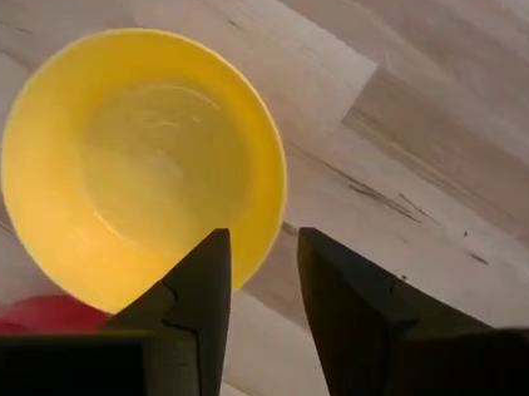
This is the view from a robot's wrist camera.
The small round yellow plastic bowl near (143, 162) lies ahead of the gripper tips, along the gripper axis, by 0.106 m.
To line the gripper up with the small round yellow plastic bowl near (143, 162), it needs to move 0.058 m to the left.
